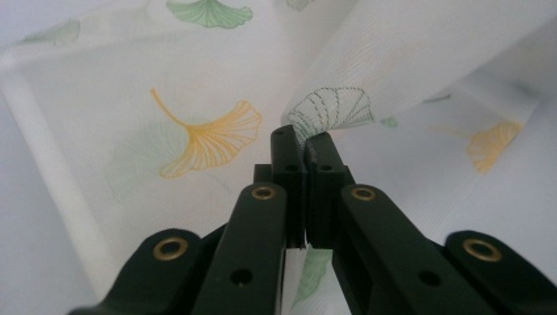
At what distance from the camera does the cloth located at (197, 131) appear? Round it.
About 18 centimetres.
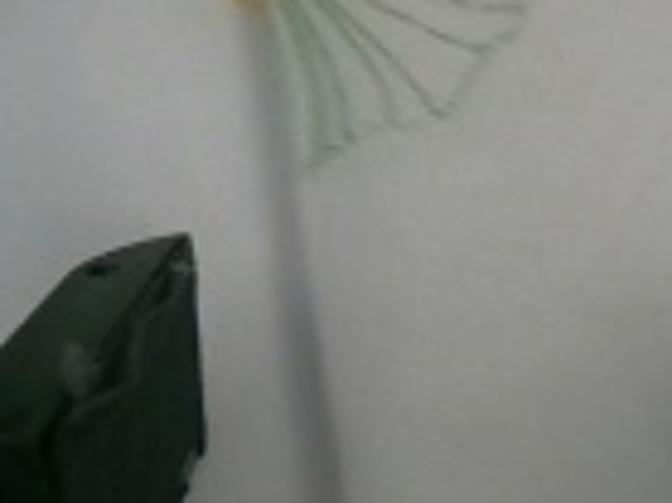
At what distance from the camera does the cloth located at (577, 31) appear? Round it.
About 12 centimetres.
